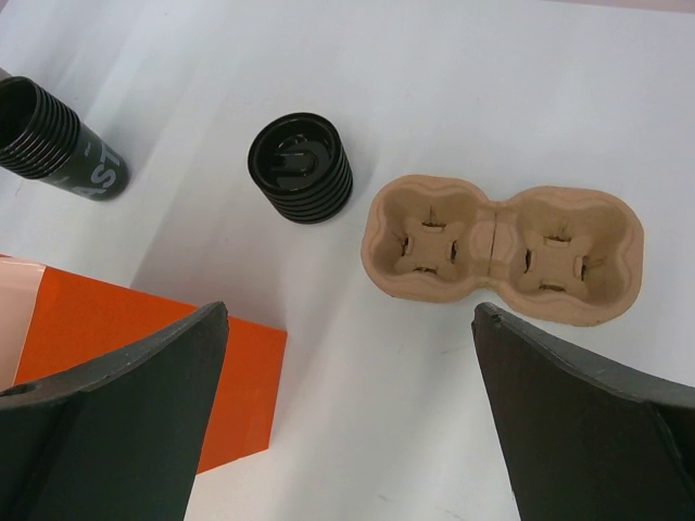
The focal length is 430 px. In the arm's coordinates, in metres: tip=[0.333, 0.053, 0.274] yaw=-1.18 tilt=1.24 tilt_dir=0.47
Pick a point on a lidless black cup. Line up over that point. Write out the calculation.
Lidless black cup: pixel (49, 147)
Spot straight below the gripper: (413, 375)
Error right in the image: about -0.336 m
Error up in the image: about 0.213 m
Image right, in the arm's axes = (cos(yaw), sin(yaw)) = (cos(-1.18), sin(-1.18)) = (0.381, -0.925)
Image up, in the arm's axes = (-sin(yaw), cos(yaw)) = (0.925, 0.381)
Move = error right * image right + error up * image up = -0.336 * (0.381, -0.925) + 0.213 * (0.925, 0.381) = (0.069, 0.392) m
New position = tip + move = (0.333, 0.053) + (0.069, 0.392) = (0.402, 0.445) m
Length of the move = sqrt(0.069^2 + 0.392^2) = 0.398 m
Lined up before the move (within 0.02 m)? 0.398 >= 0.02, so no
